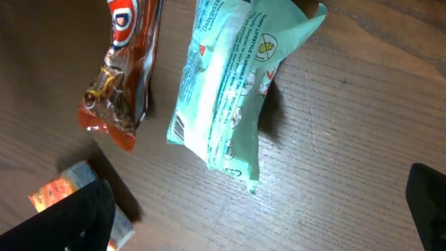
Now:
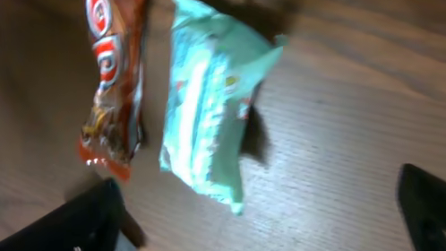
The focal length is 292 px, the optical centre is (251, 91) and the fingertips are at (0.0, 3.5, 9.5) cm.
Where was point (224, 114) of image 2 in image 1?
[252, 84]
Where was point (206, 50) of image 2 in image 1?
[237, 14]
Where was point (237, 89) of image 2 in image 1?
[270, 57]
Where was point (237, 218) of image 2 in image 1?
[244, 197]
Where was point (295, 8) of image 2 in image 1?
out of view
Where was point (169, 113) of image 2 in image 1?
[188, 80]
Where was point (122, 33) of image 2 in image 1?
out of view
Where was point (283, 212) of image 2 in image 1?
[292, 195]
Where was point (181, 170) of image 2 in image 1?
[195, 142]
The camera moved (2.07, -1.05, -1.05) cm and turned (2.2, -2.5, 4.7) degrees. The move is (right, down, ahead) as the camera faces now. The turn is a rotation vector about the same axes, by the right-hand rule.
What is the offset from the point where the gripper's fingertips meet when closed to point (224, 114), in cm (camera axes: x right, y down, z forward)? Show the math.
Match in image 1: (252, 84)
Lens distortion: small
Corrected for the turn = (252, 84) rotated by (-2.2, 2.5, -4.7) degrees = (265, 95)
Shift in x = 265 - 224 = 41 px
Pixels from centre = 265 - 251 = 14 px
Depth = (focal length · move right - pixels from centre · move ahead) / shift = (292 · 2.07 - 14 · (-1.05)) / 41 = (604.44 - (-14.7)) / 41 = 619.14 / 41 = 15.1 cm
Right of the camera = (x - centre x) · depth / focal length = (224 - 251) · 15.1 / 292 = -1.4 cm
Down from the camera = (y - centre y) · depth / focal length = (114 - 91) · 15.1 / 292 = 1.2 cm
From the fingertips = (right, down, depth) - fingertips = (-1.4, 1.2, 15.1) - (0.0, 3.5, 9.5) = (-1.4, -2.3, 5.6) cm
Would closing now pinch that exact spot? no
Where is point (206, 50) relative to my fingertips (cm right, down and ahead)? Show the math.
Match in image 1: (237, 14)
Lens distortion: small
Corrected for the turn = (237, 14) rotated by (-2.2, 2.5, -4.7) degrees = (244, 27)
Shift in x = 244 - 206 = 38 px
Pixels from centre = 244 - 251 = -7 px
Depth = (focal length · move right - pixels from centre · move ahead) / shift = (292 · 2.07 - (-7) · (-1.05)) / 38 = (604.44 - 7.35) / 38 = 597.09 / 38 = 15.7 cm
Right of the camera = (x - centre x) · depth / focal length = (206 - 251) · 15.7 / 292 = -2.4 cm
Down from the camera = (y - centre y) · depth / focal length = (50 - 91) · 15.7 / 292 = -2.2 cm
From the fingertips = (right, down, depth) - fingertips = (-2.4, -2.2, 15.7) - (0.0, 3.5, 9.5) = (-2.4, -5.7, 6.2) cm
Would closing now pinch that exact spot? no
